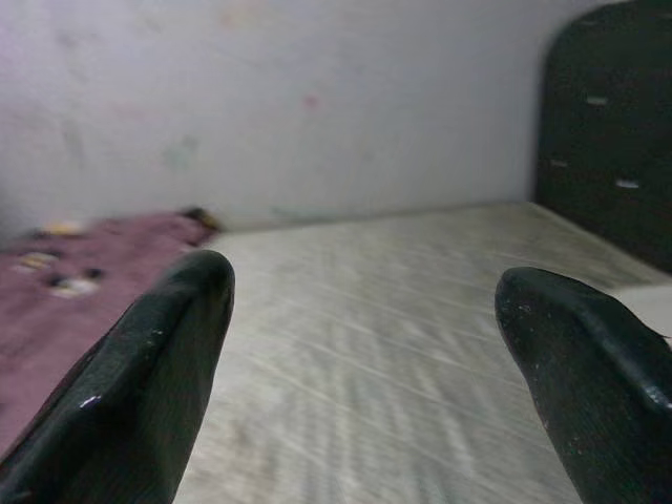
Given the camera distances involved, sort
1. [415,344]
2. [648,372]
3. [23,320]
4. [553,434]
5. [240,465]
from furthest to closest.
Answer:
[23,320], [415,344], [240,465], [553,434], [648,372]

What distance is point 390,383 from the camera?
0.699 metres

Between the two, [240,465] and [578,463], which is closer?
[578,463]

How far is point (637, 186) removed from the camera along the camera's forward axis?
960 mm

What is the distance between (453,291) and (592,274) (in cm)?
31.9

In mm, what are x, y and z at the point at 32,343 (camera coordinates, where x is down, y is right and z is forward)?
(192, -622, 873)

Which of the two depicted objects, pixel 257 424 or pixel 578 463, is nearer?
pixel 578 463

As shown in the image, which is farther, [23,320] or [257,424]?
[23,320]

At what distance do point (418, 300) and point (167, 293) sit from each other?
0.878 metres

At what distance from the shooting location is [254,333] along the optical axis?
0.866 meters

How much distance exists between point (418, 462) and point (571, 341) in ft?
1.818

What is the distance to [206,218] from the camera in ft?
4.435

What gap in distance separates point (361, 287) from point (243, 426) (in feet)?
1.456

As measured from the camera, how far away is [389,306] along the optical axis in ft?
3.005

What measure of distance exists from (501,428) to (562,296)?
0.601m

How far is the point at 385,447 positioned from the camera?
1.919 feet

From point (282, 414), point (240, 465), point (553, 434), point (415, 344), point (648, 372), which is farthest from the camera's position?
point (415, 344)

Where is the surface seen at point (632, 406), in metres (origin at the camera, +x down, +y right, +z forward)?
(0.023, 0.043, 0.061)

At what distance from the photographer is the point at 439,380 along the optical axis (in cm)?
69.7

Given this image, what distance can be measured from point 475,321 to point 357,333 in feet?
0.762

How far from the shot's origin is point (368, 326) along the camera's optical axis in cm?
85.4

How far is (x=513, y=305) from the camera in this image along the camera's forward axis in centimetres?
9.6

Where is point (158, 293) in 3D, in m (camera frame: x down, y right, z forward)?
(0.008, -0.031, 0.076)
